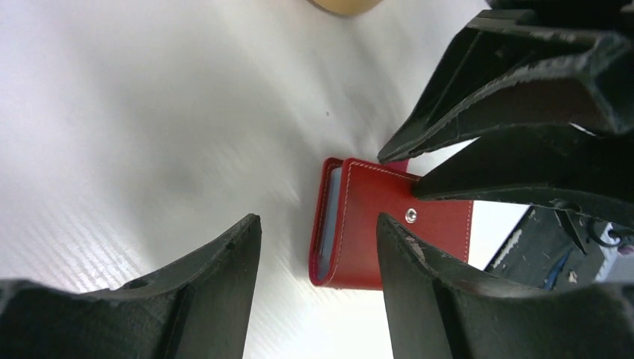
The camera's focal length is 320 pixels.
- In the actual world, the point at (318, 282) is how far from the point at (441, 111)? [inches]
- 4.2in
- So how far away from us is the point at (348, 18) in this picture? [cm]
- 21.1cm
